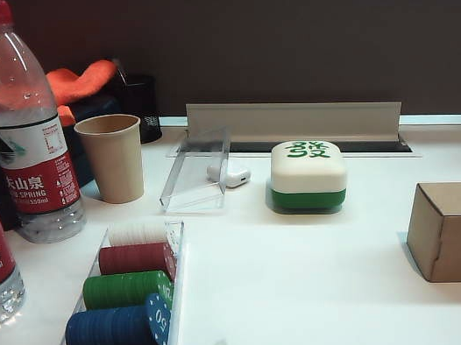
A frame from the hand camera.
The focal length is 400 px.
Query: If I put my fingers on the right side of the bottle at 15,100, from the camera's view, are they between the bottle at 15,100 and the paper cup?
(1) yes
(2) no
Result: 1
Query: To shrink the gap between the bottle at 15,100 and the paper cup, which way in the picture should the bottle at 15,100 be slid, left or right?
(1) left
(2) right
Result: 2
